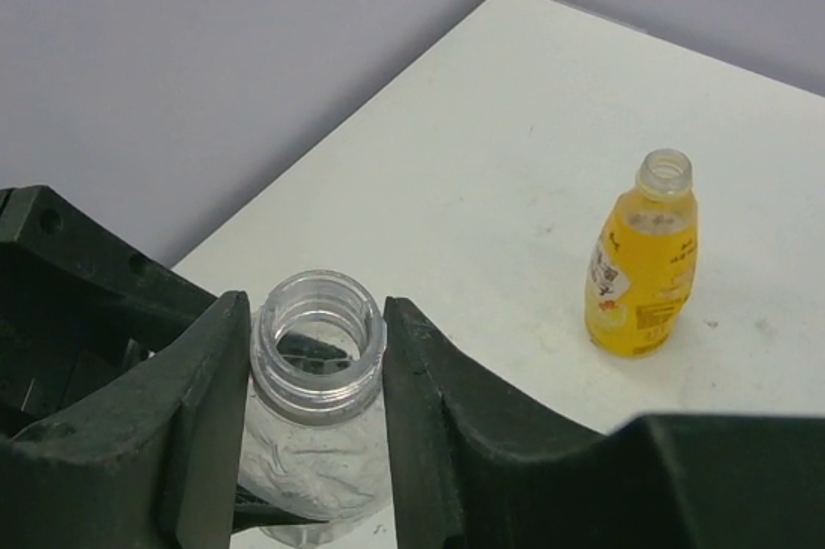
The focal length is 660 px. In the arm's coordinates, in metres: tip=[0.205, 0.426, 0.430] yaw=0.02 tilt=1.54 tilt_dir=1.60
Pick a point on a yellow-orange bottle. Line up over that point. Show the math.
Yellow-orange bottle: pixel (640, 274)
Where the gripper would land: (314, 304)
Gap right in the picture ≈ 0.140 m
Gap up in the picture ≈ 0.170 m
Picture right, in the arm's axes = (cos(yaw), sin(yaw)) = (cos(0.02), sin(0.02)) = (1.000, 0.020)
Picture up, in the arm's axes = (-sin(yaw), cos(yaw)) = (-0.020, 1.000)
Move = gap right * picture right + gap up * picture up = 0.140 * (1.000, 0.020) + 0.170 * (-0.020, 1.000) = (0.137, 0.173) m
Target = tip + move = (0.205, 0.426) + (0.137, 0.173) = (0.342, 0.599) m
Distance to move = sqrt(0.137^2 + 0.173^2) = 0.221 m
Already lined up (within 0.02 m)? 0.221 >= 0.02, so no
